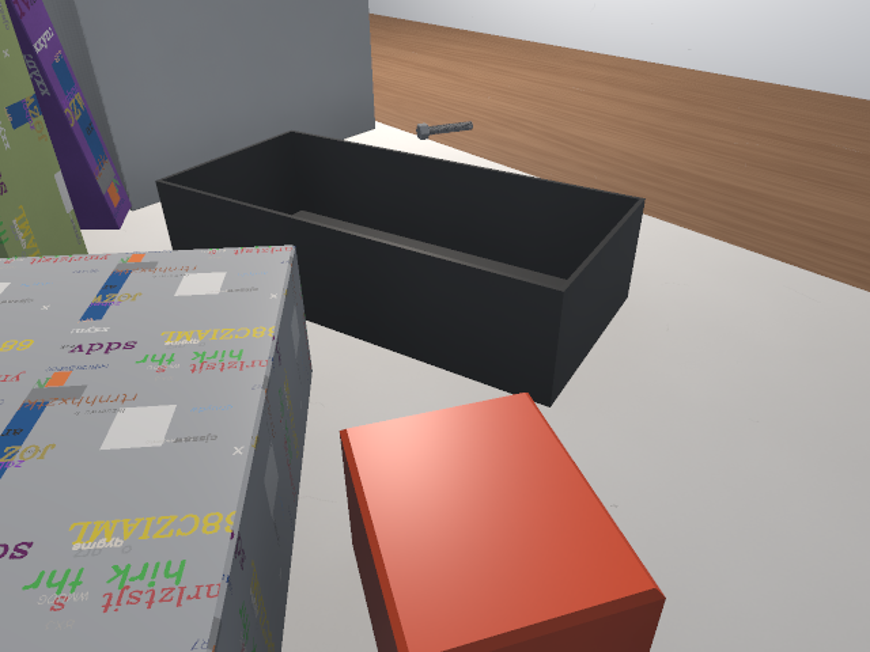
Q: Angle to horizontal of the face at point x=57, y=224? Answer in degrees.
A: 90
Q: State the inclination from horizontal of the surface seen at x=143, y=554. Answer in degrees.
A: 0
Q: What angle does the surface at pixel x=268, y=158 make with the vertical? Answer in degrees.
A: 0
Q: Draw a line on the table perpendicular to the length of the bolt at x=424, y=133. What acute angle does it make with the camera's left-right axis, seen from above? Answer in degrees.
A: 68
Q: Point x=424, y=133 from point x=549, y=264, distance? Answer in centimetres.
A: 20
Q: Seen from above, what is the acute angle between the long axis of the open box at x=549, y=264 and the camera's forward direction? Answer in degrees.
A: 58
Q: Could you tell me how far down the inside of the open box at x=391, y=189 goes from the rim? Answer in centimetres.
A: 4
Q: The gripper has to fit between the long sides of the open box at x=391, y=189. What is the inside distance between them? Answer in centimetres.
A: 8
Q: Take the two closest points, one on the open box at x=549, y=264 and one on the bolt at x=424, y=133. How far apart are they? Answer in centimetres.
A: 13
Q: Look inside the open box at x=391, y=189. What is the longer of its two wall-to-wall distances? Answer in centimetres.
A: 17
